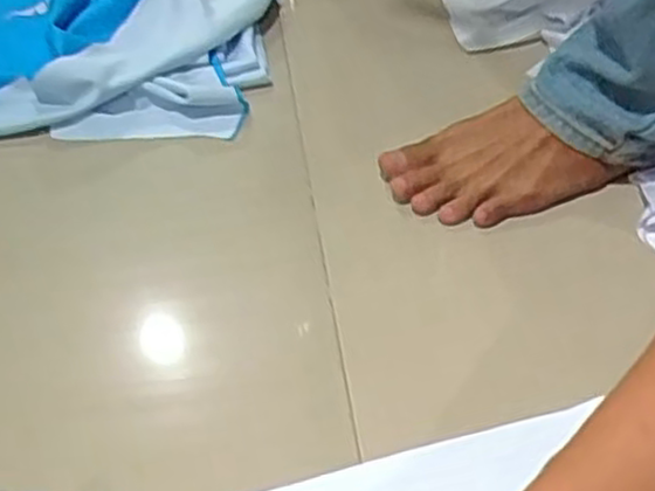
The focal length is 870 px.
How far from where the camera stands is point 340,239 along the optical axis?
24.36 inches

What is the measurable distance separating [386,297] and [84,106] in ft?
1.038

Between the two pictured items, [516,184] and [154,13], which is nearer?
[516,184]

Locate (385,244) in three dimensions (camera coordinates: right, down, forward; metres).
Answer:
(0.041, 0.000, 0.618)

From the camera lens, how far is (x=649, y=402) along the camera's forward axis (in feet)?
1.094

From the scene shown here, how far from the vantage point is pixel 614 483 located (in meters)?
0.325

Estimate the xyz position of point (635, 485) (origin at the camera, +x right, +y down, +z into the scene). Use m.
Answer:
(0.114, 0.089, 0.323)

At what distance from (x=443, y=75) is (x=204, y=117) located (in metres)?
0.228

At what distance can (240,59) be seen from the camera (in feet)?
2.513

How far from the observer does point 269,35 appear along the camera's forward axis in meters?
0.818

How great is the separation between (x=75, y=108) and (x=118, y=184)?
0.074 meters

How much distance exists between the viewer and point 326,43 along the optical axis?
80.9cm

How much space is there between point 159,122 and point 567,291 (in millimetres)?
363

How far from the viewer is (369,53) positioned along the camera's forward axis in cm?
80.0

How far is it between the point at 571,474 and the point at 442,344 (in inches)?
9.03

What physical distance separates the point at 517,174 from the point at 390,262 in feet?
0.379

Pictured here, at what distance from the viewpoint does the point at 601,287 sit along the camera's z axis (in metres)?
0.588

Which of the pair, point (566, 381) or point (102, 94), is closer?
point (566, 381)

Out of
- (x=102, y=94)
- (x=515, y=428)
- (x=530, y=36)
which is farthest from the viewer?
(x=530, y=36)

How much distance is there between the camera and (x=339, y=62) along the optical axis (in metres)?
0.795

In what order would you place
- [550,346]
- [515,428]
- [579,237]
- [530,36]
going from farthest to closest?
[530,36] > [579,237] > [550,346] > [515,428]

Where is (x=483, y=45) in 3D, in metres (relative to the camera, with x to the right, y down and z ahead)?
(0.144, -0.185, 0.810)

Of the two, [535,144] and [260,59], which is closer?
[535,144]
